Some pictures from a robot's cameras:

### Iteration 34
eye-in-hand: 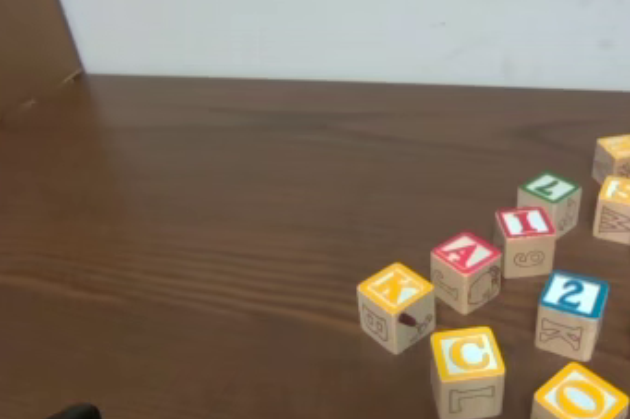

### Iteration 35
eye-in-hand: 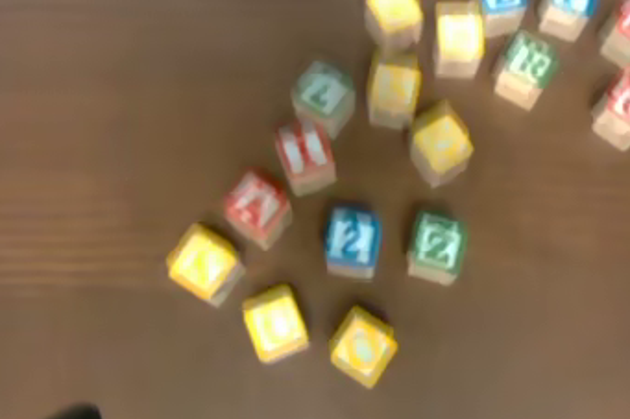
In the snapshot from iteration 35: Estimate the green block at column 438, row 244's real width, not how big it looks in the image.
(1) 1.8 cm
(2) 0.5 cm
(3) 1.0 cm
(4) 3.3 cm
4
